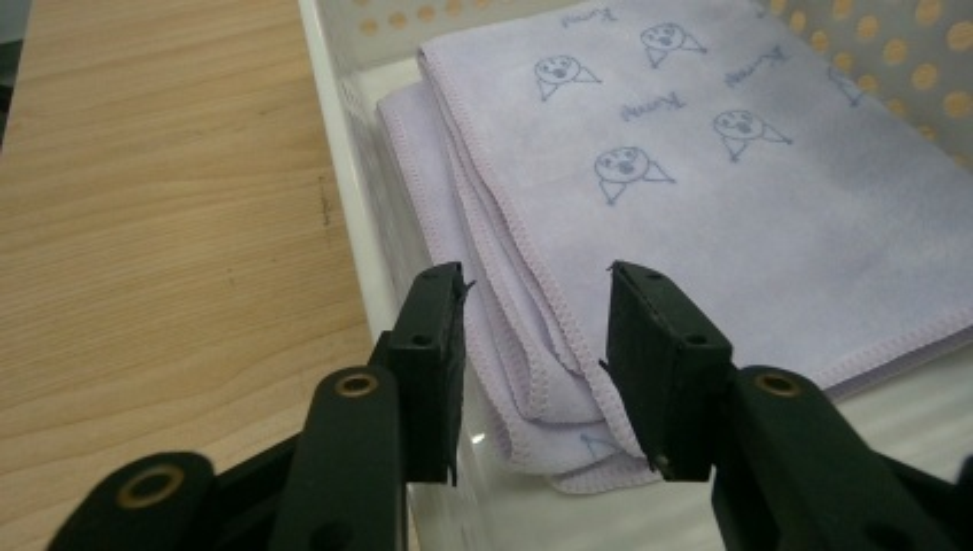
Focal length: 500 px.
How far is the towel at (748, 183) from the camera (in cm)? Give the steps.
Actual size ≈ 17.1 cm
Edges: (483, 280), (906, 126)
Size in the image = sqrt((906 - 483)^2 + (280 - 126)^2) = 450 px
Distance from the camera = focal length * actual size / size in the image = 500 * 17.1 / 450 = 19.0 cm
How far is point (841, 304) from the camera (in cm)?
16.0
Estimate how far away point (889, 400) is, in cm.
17.2
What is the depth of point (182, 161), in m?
0.244
